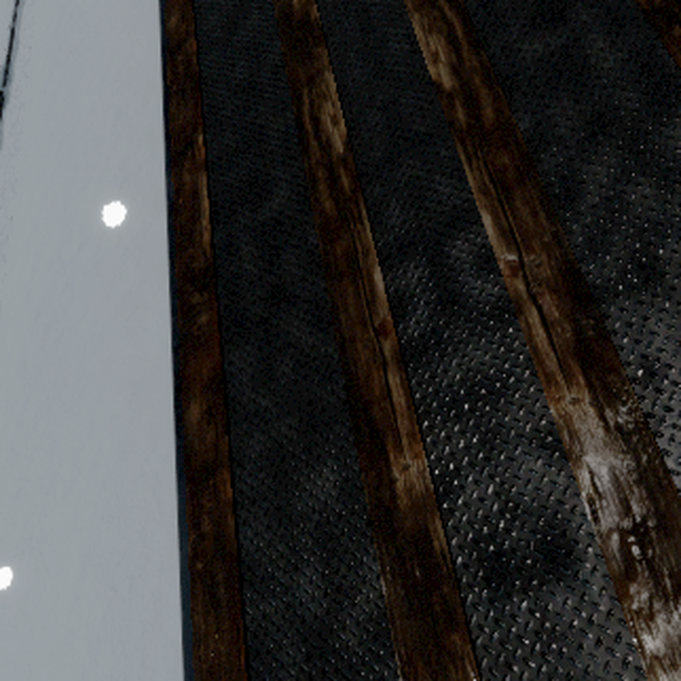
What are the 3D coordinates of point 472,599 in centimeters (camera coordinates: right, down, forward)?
(32, 58, 170)

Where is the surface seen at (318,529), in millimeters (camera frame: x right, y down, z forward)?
(-50, 492, 1997)

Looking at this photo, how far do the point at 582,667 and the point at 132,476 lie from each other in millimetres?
3577

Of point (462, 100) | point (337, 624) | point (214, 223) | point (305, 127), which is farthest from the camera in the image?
point (214, 223)

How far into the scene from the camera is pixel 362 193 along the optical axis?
2.19m

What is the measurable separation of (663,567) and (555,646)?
0.96ft

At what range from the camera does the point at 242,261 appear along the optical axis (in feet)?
8.07

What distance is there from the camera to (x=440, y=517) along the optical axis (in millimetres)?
1776

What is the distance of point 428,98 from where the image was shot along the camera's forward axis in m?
2.14

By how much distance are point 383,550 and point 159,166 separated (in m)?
4.59

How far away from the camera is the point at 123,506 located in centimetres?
455

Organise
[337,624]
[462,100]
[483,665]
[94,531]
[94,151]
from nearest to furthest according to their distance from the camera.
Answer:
1. [483,665]
2. [337,624]
3. [462,100]
4. [94,531]
5. [94,151]

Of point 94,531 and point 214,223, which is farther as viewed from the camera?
point 94,531

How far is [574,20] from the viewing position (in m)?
1.87

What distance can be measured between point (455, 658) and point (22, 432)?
437 cm

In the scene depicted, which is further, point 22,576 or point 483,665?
point 22,576

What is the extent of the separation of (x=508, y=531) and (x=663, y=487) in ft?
1.23

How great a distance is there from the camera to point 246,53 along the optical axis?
2.79 m

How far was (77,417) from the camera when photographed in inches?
201

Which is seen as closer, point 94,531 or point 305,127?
point 305,127

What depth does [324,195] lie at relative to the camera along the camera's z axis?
2.28 metres

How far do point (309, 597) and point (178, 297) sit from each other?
1162 mm

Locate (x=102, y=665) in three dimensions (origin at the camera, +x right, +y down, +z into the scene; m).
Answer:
(-1.27, 1.71, 4.28)
